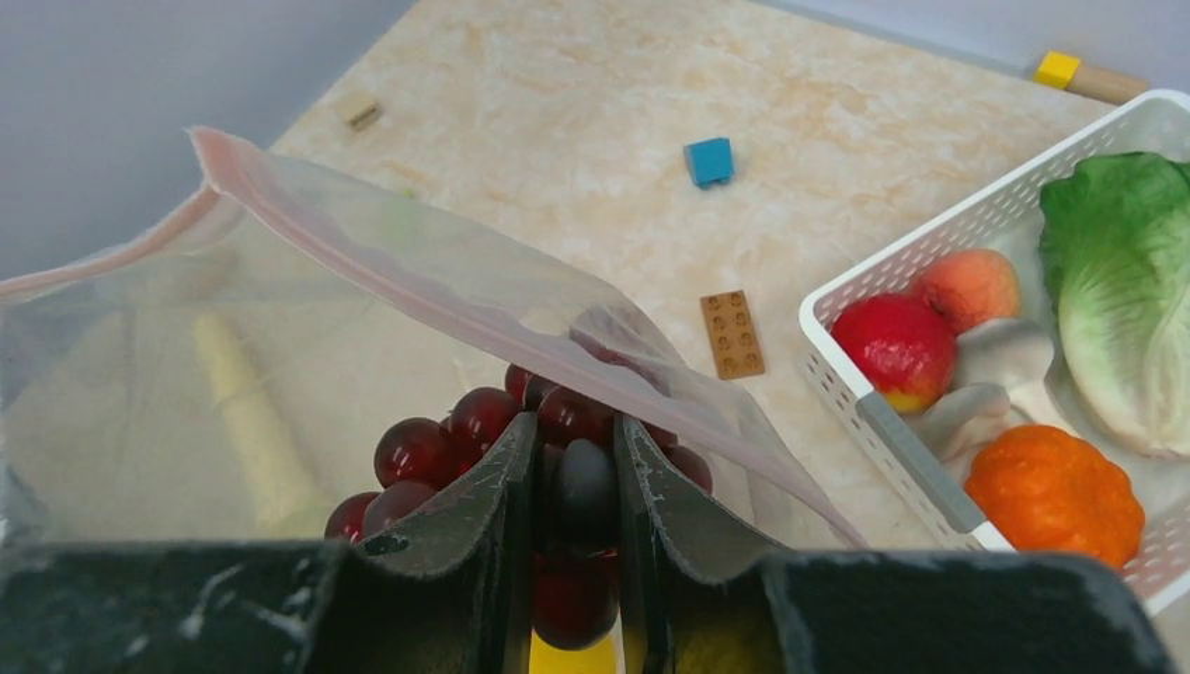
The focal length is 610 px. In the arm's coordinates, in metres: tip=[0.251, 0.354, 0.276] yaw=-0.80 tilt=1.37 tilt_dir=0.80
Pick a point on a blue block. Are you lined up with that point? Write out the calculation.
Blue block: pixel (707, 155)
Going straight down, the gripper lands at: (579, 424)
Gap right in the image ≈ 0.067 m
Gap up in the image ≈ 0.306 m
Image right, in the arm's axes = (cos(yaw), sin(yaw)) = (cos(-0.80), sin(-0.80)) = (0.697, -0.717)
Image up, in the arm's axes = (-sin(yaw), cos(yaw)) = (0.717, 0.697)
Move = gap right × image right + gap up × image up = 0.067 × (0.697, -0.717) + 0.306 × (0.717, 0.697) = (0.266, 0.165) m
Target = tip + move = (0.251, 0.354) + (0.266, 0.165) = (0.517, 0.519) m
Length of the move = √(0.266² + 0.165²) = 0.313 m
Lined up (within 0.02 m)? 0.313 ≥ 0.02, so no
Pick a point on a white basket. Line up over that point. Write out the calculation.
White basket: pixel (994, 221)
Going straight down, the gripper lands at: (579, 424)
Gap right in the image ≈ 0.251 m
Gap up in the image ≈ 0.214 m
Image right, in the arm's axes = (cos(yaw), sin(yaw)) = (cos(-0.80), sin(-0.80)) = (0.697, -0.717)
Image up, in the arm's axes = (-sin(yaw), cos(yaw)) = (0.717, 0.697)
Move = gap right × image right + gap up × image up = 0.251 × (0.697, -0.717) + 0.214 × (0.717, 0.697) = (0.328, -0.031) m
Target = tip + move = (0.251, 0.354) + (0.328, -0.031) = (0.579, 0.323) m
Length of the move = √(0.328² + (-0.031)²) = 0.329 m
Lined up before the move (within 0.02 m)? 0.329 ≥ 0.02, so no
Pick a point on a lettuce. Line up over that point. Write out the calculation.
Lettuce: pixel (1113, 246)
Going straight down, the gripper lands at: (579, 424)
Gap right in the image ≈ 0.280 m
Gap up in the image ≈ 0.156 m
Image right, in the arm's axes = (cos(yaw), sin(yaw)) = (cos(-0.80), sin(-0.80)) = (0.697, -0.717)
Image up, in the arm's axes = (-sin(yaw), cos(yaw)) = (0.717, 0.697)
Move = gap right × image right + gap up × image up = 0.280 × (0.697, -0.717) + 0.156 × (0.717, 0.697) = (0.307, -0.092) m
Target = tip + move = (0.251, 0.354) + (0.307, -0.092) = (0.558, 0.262) m
Length of the move = √(0.307² + (-0.092)²) = 0.320 m
Lined up before the move (within 0.02 m)? 0.320 ≥ 0.02, so no
